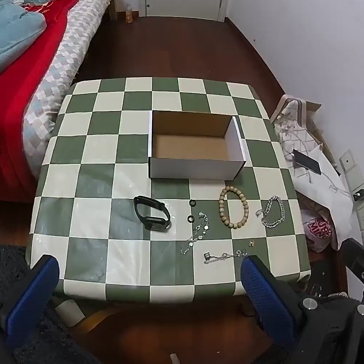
farther from camera: the spot at (225, 217) than the bed at (12, 69)?
no
farther from camera: the open cardboard box at (195, 163) than the spot at (103, 39)?
no
farther from camera: the spot at (227, 250) than the spot at (1, 192)?
no
farther from camera: the spot at (94, 203) than the spot at (65, 273)?
yes
The spot at (75, 120) — depth? Reply in plain English.
The camera is separated from the spot at (75, 120) by 0.489 m.
